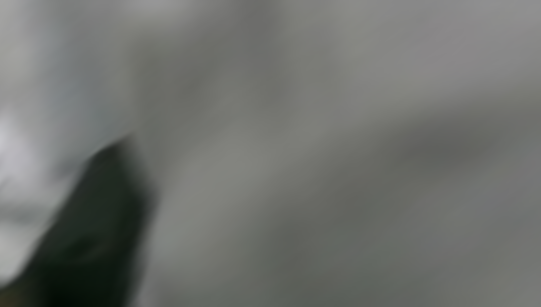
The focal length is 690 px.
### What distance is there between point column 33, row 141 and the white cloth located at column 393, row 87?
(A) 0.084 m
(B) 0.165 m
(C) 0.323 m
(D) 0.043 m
A

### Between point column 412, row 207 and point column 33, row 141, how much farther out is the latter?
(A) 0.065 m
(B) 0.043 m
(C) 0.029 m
A

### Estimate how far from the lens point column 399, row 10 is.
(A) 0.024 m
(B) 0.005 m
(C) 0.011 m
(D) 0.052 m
D

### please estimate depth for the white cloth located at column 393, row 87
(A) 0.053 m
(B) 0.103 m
A

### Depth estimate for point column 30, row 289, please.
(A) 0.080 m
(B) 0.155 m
A

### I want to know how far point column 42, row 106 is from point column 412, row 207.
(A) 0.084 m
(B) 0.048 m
A

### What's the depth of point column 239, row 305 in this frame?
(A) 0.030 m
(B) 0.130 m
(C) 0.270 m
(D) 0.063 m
D

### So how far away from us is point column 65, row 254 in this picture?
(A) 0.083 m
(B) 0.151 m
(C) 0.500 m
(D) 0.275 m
A

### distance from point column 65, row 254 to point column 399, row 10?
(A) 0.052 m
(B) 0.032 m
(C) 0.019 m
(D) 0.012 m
A

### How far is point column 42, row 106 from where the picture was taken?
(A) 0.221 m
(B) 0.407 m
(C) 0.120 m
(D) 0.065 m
C

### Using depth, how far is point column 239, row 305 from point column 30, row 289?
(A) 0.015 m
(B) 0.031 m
B

